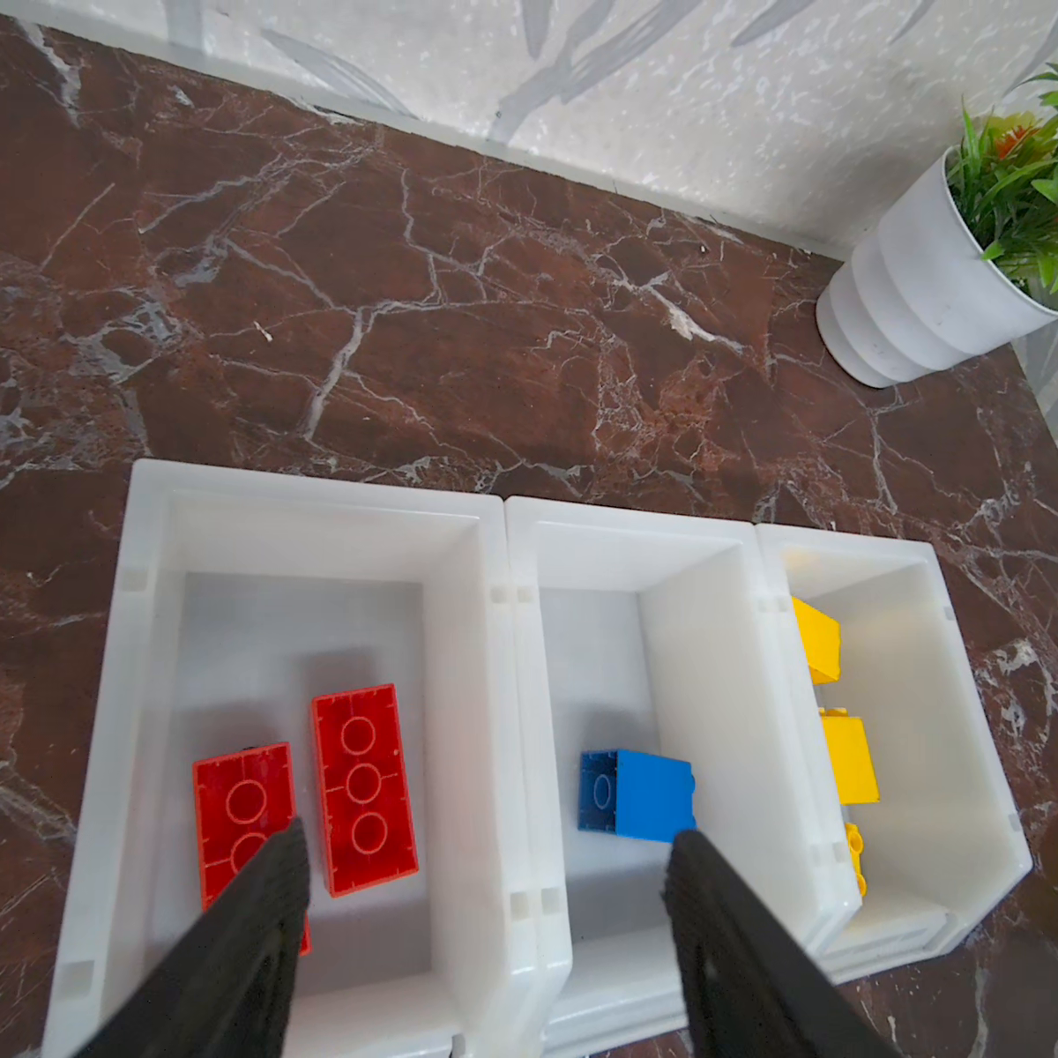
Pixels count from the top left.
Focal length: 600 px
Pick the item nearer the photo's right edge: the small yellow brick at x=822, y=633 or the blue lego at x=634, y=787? the small yellow brick
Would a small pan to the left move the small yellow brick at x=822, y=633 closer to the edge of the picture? yes
